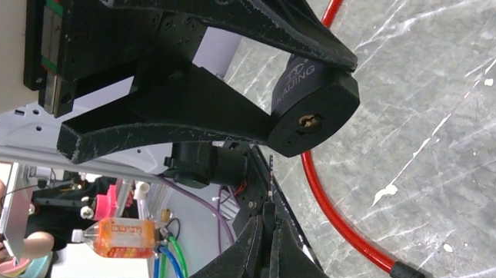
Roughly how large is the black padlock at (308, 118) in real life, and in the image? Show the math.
True size ≈ 5.2 cm
Edges: (296, 154), (327, 65)
Apparent size = √((327 − 296)² + (154 − 65)²) = 94 px
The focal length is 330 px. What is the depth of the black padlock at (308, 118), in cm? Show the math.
Depth = focal length × true size / apparent size = 330 × 5.2 / 94 = 18.3 cm
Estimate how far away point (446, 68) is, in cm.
30.9
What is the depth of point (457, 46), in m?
0.30
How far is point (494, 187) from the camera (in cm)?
25.9
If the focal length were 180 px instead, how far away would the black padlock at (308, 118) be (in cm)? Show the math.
Depth = focal length × true size / apparent size = 180 × 5.2 / 94 = 10.0 cm
